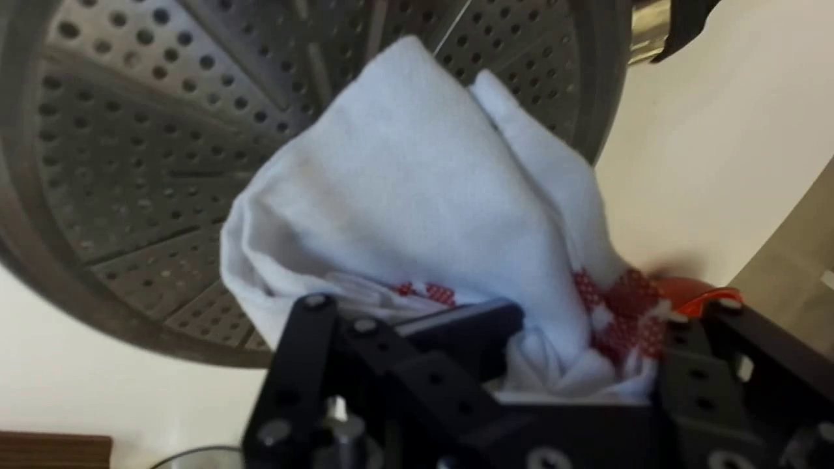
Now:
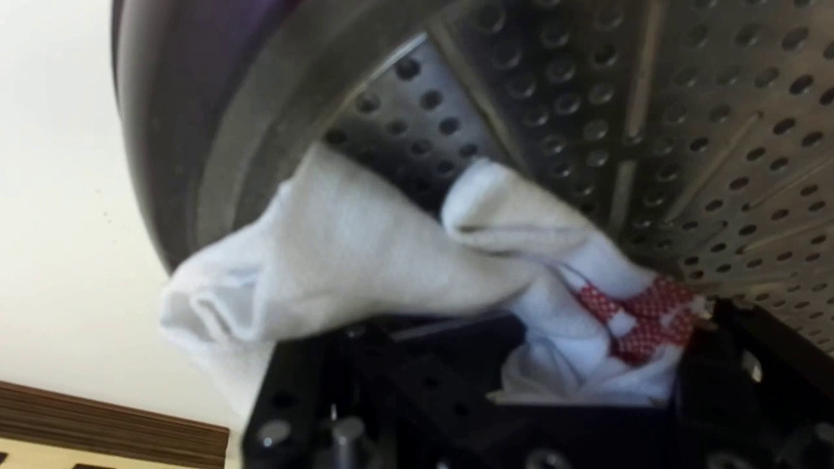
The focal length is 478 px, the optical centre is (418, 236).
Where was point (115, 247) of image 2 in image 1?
out of view
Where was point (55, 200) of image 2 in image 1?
out of view
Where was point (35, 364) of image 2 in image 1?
out of view
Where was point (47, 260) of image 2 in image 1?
out of view
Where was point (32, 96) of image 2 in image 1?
out of view
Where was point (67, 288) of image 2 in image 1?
out of view
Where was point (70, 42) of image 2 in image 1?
out of view
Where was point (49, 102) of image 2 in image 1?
out of view
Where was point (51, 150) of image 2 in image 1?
out of view
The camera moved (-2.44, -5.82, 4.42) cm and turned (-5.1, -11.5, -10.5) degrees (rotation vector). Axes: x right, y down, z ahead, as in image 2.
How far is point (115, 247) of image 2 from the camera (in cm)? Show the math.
In image 1: out of view, so can't triangulate
Depth by eye ~ 19.2 cm
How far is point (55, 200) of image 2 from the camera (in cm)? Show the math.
In image 1: out of view, so can't triangulate
Depth by eye ~ 17.3 cm
